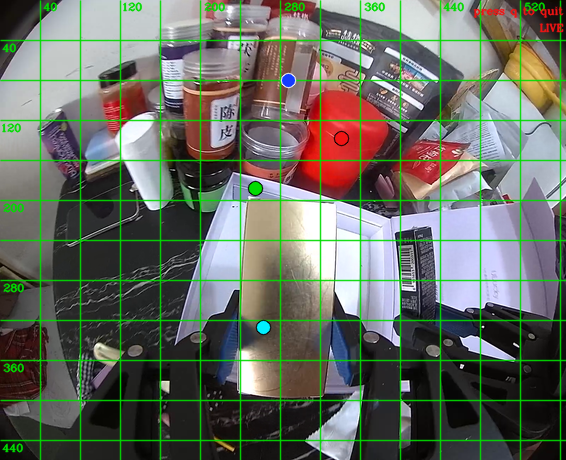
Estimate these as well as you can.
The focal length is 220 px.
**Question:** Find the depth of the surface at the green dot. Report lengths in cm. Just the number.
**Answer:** 27.1

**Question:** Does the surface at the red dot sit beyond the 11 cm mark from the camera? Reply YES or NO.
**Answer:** YES

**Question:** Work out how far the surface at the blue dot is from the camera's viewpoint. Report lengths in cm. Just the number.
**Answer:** 16.6

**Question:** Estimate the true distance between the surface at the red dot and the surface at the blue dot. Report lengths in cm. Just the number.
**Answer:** 8.8

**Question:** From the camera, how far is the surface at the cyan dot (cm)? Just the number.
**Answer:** 9.0

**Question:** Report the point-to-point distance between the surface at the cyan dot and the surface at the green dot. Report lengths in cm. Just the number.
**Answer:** 21.0

